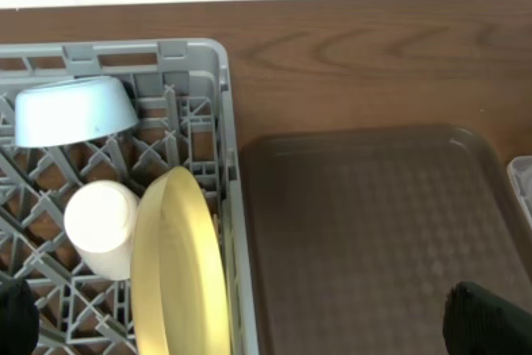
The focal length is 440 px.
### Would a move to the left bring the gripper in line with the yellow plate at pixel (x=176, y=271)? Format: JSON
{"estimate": true}

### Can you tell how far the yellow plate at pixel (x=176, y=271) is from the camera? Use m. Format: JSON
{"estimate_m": 0.312}

